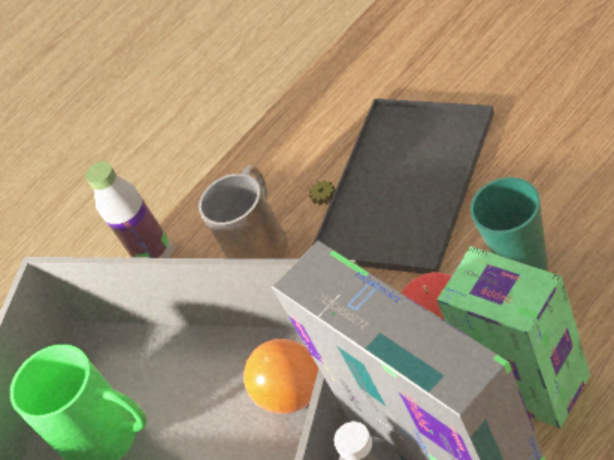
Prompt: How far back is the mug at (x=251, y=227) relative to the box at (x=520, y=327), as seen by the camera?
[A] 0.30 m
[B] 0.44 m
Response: [A]

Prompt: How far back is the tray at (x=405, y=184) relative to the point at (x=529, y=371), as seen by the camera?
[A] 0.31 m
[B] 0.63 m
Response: [A]

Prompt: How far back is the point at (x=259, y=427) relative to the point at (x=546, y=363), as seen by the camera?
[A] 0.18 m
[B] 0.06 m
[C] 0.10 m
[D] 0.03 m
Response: [A]

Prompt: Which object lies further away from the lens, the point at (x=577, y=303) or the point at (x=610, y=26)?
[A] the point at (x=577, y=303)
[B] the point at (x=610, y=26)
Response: [B]

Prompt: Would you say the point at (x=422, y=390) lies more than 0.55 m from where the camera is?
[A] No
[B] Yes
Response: [B]

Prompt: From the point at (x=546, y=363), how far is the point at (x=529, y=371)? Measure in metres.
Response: 0.02 m

